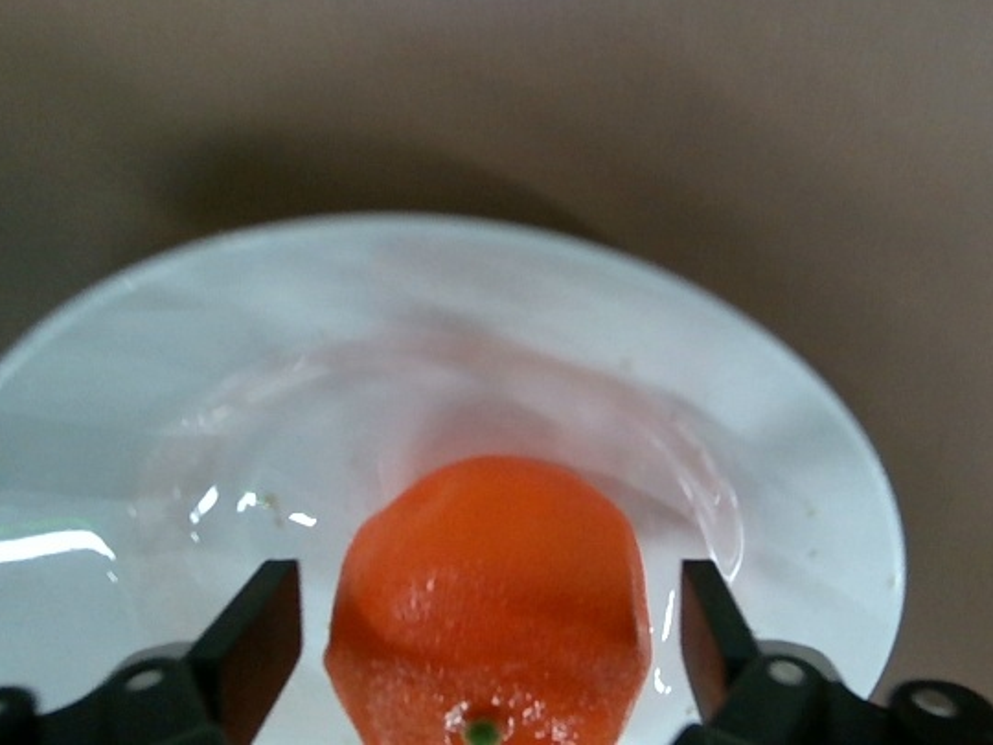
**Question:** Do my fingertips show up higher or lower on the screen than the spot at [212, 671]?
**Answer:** higher

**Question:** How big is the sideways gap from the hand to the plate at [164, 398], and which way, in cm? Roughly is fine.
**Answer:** 7 cm to the left

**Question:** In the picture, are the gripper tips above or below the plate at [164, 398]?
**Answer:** below

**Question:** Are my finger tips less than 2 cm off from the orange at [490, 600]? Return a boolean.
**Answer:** false

